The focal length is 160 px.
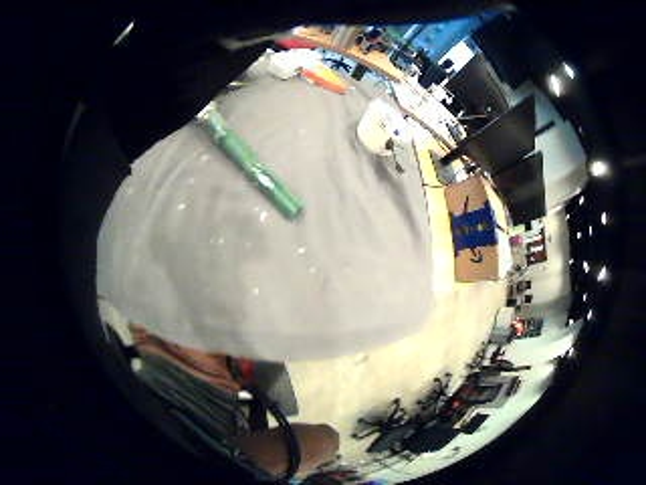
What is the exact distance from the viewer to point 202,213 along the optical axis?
17.6 centimetres

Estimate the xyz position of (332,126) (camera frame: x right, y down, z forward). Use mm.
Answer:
(13, -213, 317)

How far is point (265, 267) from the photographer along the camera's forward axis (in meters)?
0.197

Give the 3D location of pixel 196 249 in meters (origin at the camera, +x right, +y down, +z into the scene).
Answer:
(-0.168, 0.037, 0.163)

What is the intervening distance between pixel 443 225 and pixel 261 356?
60.0cm

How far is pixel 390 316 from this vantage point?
255mm

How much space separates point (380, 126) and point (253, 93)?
0.933 feet

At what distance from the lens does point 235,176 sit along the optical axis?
0.680 feet

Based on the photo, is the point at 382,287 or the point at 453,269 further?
the point at 453,269

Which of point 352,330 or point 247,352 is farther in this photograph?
point 352,330

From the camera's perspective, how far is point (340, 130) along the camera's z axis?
0.325 m

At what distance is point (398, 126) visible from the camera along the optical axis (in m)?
0.294

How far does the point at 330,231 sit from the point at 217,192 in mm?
181

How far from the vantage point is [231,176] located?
0.204 meters

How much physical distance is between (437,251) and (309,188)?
16.62 inches

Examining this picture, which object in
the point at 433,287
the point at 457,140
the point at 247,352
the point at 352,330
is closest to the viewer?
the point at 247,352

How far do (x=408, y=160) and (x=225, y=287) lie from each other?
499mm

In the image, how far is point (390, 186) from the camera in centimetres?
33.4

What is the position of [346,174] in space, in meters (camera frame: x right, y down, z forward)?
(0.039, -0.090, 0.295)

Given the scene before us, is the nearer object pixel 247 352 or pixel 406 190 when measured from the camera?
pixel 247 352

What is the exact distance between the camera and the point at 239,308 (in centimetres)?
16.9

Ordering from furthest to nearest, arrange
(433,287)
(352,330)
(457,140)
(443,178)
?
(457,140) > (443,178) > (433,287) > (352,330)

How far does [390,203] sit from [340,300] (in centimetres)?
22.2
